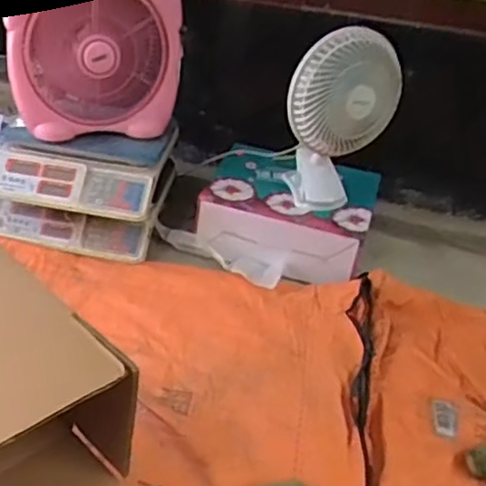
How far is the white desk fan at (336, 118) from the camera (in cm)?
120.8
